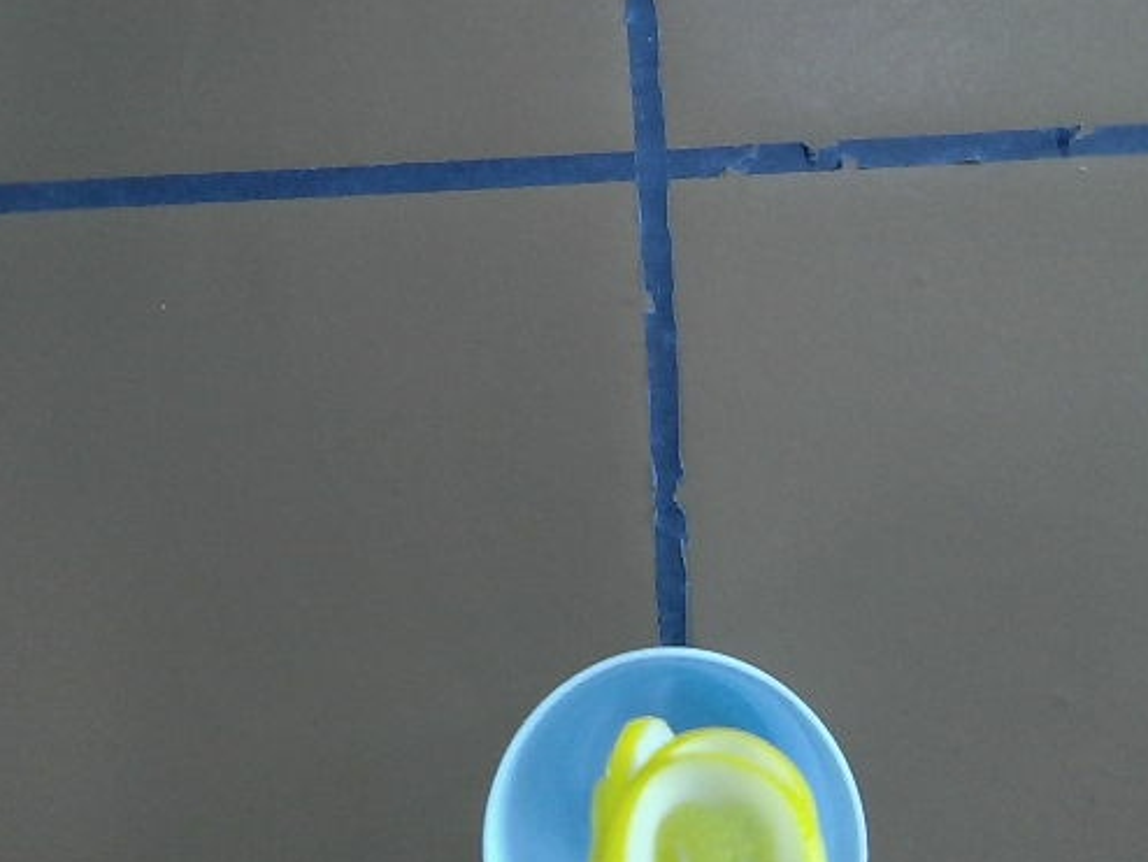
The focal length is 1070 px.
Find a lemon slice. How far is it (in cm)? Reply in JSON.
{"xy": [712, 860], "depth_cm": 14.4}
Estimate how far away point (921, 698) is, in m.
0.303
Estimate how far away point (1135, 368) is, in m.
0.320
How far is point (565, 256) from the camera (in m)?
0.331
